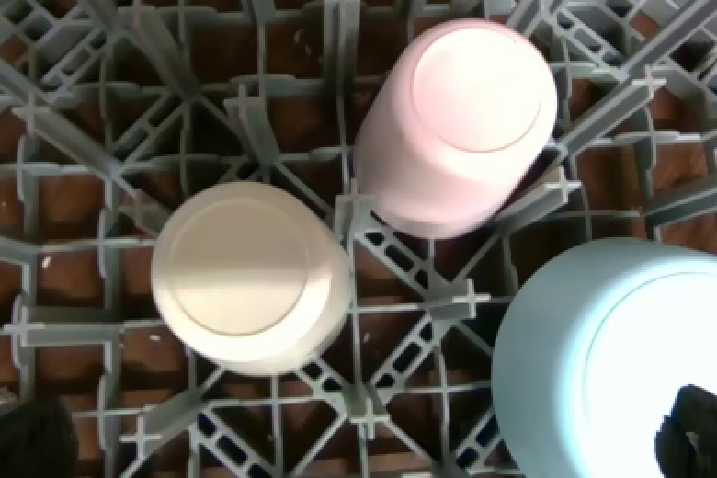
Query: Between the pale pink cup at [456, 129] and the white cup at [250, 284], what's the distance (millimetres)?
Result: 85
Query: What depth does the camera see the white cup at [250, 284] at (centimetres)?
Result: 18.7
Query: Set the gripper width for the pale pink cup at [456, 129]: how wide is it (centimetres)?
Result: 5.7
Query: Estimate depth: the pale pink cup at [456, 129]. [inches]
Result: 7.9
